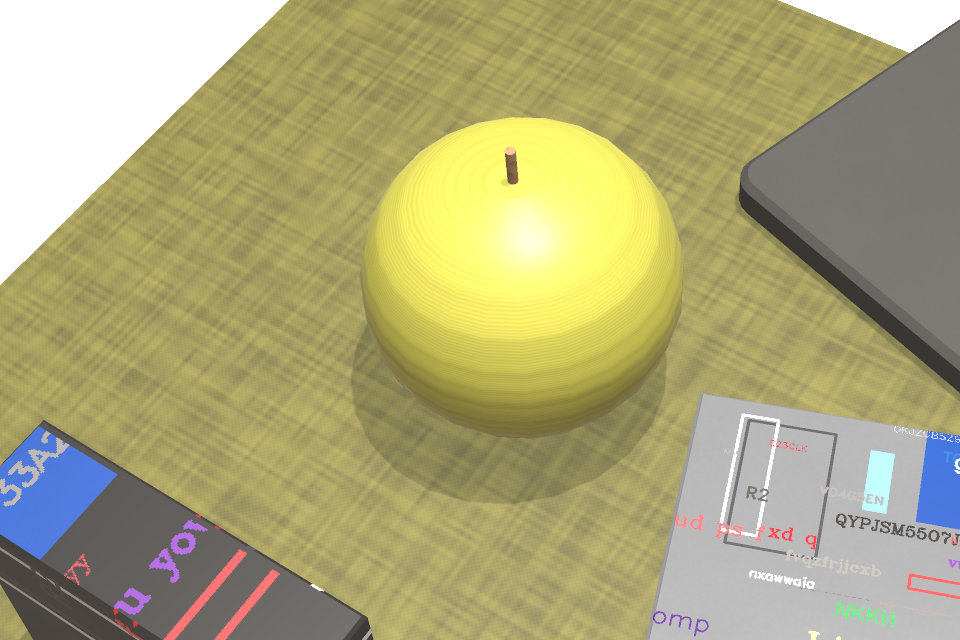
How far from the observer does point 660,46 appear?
1.773 feet

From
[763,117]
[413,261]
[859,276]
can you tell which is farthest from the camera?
[763,117]

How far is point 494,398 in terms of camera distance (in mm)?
421

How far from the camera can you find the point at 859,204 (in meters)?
0.48

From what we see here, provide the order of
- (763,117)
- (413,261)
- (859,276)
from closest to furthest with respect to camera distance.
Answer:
(413,261) → (859,276) → (763,117)

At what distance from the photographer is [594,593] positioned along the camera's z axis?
435mm

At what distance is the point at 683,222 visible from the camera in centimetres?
50.0

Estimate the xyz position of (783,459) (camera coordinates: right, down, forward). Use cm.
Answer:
(6.1, 2.8, 37.1)

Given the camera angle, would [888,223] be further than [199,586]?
Yes

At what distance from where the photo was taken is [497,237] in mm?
411

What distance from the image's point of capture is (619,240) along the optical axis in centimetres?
41.6

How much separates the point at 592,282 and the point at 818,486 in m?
0.07

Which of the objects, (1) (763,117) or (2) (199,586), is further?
(1) (763,117)

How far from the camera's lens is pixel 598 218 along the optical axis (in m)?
0.42

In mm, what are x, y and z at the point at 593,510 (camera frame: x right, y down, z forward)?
(28, 47, 449)

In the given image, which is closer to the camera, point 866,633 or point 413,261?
point 866,633

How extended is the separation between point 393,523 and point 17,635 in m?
0.09

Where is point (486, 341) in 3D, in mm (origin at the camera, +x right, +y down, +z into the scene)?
(1, 5, 412)

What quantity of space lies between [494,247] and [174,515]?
0.09 meters

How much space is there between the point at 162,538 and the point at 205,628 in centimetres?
2.3

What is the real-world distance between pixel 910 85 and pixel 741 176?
0.06 metres

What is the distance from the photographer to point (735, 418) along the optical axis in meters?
0.38

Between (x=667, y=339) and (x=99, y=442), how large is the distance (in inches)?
5.89
